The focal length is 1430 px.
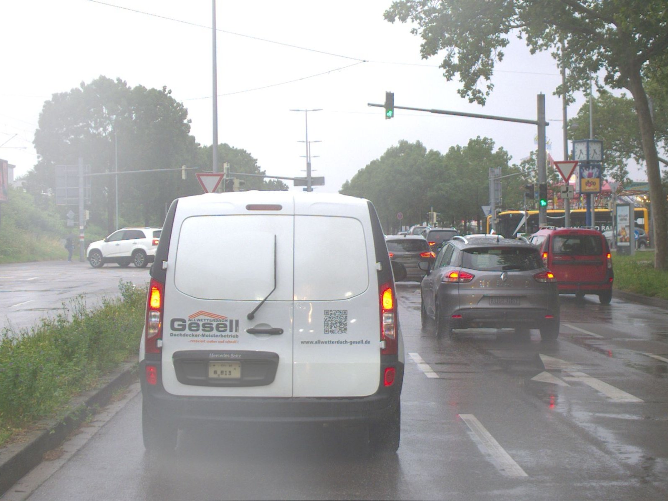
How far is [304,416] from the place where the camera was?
8.78m

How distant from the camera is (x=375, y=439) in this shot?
8.96 metres

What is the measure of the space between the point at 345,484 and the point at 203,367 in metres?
1.13

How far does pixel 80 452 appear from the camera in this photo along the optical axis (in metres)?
9.50

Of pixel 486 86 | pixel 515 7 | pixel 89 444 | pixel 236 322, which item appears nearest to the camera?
pixel 236 322

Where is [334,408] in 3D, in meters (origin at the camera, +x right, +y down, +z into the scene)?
(0.00, 0.97, 8.85)

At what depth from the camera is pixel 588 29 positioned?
1583 inches

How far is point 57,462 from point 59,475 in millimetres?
178

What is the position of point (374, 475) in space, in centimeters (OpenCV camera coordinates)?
(25, 138, 886)

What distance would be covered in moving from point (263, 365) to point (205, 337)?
1.32ft

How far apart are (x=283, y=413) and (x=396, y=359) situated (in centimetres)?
78

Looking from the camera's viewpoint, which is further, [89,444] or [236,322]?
[89,444]

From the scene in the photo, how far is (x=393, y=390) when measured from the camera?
29.2ft

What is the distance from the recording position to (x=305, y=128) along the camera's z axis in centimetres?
889

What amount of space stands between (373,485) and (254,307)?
1310 mm

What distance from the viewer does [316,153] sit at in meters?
8.85

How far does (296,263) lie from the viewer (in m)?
8.86

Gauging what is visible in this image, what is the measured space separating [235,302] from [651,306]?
86.2 ft

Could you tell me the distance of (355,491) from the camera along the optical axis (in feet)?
28.2

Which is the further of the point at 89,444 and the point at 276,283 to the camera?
the point at 89,444

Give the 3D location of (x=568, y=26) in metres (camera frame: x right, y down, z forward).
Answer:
(6.68, -6.34, 40.77)

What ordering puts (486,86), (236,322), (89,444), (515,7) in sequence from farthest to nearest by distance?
(486,86), (515,7), (89,444), (236,322)

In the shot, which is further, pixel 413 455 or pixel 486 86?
pixel 486 86
